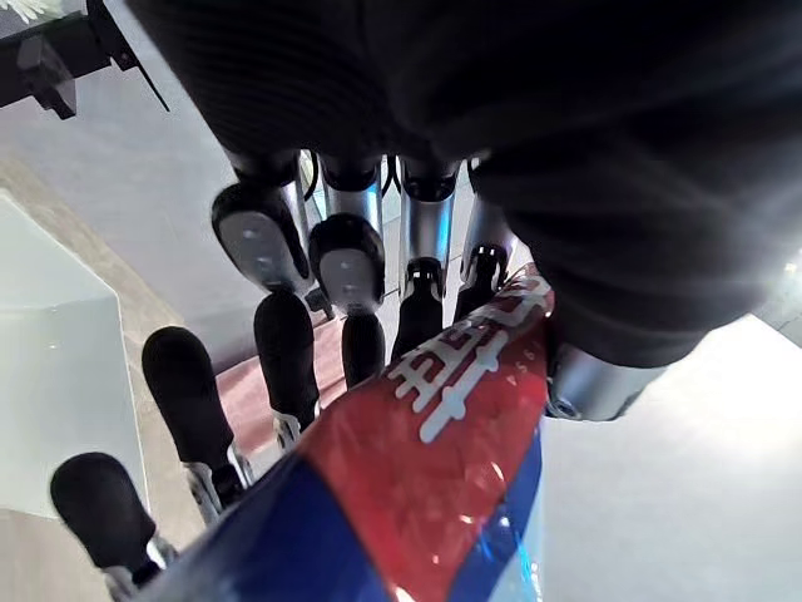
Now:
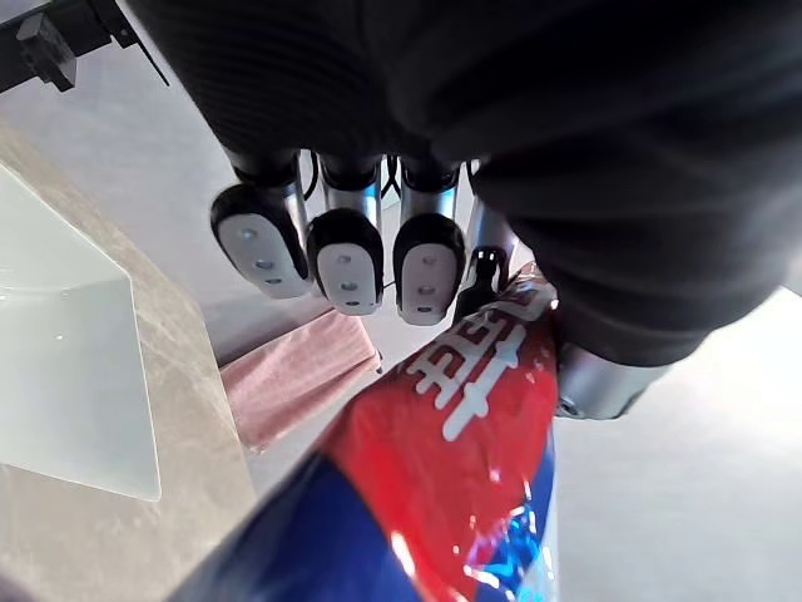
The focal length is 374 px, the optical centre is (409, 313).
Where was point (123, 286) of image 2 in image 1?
[110, 305]
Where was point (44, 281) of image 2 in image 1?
[30, 301]
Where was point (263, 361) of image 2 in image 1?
[246, 376]
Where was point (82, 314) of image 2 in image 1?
[67, 334]
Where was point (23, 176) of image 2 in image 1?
[13, 194]
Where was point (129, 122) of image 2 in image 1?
[124, 140]
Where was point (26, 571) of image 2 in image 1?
out of view
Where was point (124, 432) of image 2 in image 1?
hidden
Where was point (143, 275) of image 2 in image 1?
[130, 292]
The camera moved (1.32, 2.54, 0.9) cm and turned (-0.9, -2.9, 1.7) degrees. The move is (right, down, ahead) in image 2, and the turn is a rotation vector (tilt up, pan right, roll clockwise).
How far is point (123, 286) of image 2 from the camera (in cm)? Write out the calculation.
Match in image 1: (110, 305)
Lens distortion: small
Corrected for the turn = (110, 305) rotated by (0.9, 2.9, -1.7) degrees = (140, 308)
Parallax in y = 308 − 286 = 22 px
Pixels from centre = 308 − 313 = -5 px
Depth = (focal length × move down − pixels from centre × move ahead) / parallax = (374 × 2.54 − (-5) × 0.9) / 22 = (949.96 − (-4.5)) / 22 = 954.46 / 22 = 43.4 cm
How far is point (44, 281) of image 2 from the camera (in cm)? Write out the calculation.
Match in image 1: (30, 301)
Lens distortion: small
Corrected for the turn = (30, 301) rotated by (0.9, 2.9, -1.7) degrees = (66, 306)
Parallax in y = 306 − 281 = 25 px
Pixels from centre = 306 − 313 = -7 px
Depth = (focal length × move down − pixels from centre × move ahead) / parallax = (374 × 2.54 − (-7) × 0.9) / 25 = (949.96 − (-6.3)) / 25 = 956.26 / 25 = 38.3 cm
